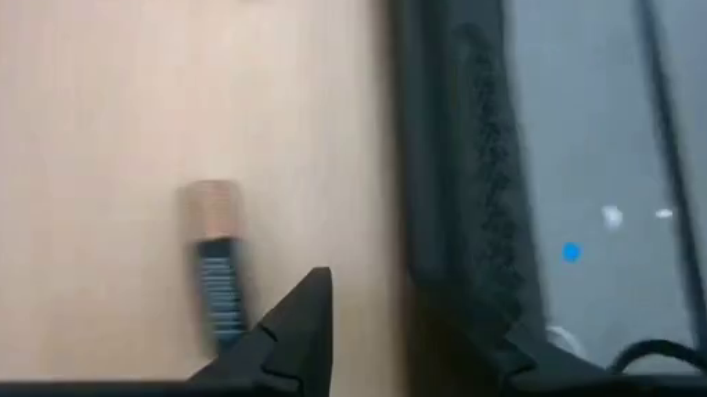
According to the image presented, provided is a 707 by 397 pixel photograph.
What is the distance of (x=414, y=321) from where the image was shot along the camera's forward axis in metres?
0.091

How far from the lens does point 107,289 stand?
0.121 meters

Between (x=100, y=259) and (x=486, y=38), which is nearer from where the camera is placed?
(x=100, y=259)

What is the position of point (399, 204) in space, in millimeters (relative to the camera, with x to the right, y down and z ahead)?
(15, 2, 149)

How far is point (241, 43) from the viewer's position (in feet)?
0.474

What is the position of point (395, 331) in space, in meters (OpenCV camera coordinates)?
(0.013, 0.041, 0.141)

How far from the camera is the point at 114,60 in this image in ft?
0.435

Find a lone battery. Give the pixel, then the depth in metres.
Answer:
(215, 266), 0.119 metres

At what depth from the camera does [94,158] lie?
0.126m

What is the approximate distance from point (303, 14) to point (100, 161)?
8.1 cm

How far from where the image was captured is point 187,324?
12.5cm

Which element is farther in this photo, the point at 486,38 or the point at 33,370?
the point at 486,38

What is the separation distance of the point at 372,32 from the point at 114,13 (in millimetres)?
84

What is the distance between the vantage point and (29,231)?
11.8 cm

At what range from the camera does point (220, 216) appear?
0.133 m

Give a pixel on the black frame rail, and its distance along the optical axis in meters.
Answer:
[443, 162], 0.136 meters

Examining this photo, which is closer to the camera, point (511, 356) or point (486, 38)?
point (511, 356)

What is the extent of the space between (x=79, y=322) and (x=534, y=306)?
128mm

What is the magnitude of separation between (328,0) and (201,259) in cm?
9.8
